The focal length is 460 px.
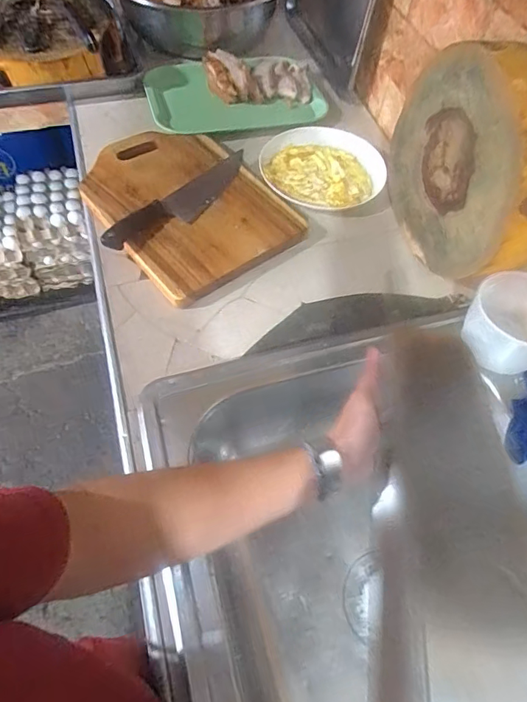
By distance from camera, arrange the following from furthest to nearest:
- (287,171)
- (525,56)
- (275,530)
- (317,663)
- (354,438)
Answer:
(287,171) → (275,530) → (317,663) → (525,56) → (354,438)

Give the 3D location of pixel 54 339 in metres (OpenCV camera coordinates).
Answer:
(-0.753, -0.044, 1.690)

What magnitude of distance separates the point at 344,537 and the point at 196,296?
1.287 feet

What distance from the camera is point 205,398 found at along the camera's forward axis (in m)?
0.588

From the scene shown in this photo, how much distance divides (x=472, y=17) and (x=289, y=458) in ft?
2.164

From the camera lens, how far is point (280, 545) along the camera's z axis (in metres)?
0.640

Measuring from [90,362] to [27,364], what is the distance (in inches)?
8.77

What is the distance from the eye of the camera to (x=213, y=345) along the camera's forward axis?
0.637 meters

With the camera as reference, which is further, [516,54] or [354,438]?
[516,54]

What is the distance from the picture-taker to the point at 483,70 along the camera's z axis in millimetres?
527

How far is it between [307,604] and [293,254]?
490 mm

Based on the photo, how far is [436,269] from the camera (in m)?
0.678

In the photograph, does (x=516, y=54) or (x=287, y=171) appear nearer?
(x=516, y=54)

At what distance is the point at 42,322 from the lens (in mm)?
1699

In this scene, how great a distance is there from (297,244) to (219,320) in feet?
0.604

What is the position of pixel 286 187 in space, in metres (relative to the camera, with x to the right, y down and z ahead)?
(0.040, -0.289, 0.801)

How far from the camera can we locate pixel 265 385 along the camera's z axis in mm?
606

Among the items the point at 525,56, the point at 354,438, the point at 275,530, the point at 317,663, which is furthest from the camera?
the point at 275,530

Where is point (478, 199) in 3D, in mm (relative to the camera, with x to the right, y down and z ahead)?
(275, -195, 576)

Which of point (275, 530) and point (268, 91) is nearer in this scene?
point (275, 530)

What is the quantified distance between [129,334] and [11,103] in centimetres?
62.7

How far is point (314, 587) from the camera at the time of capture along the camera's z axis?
24.33 inches

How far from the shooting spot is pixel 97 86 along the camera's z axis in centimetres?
92.6
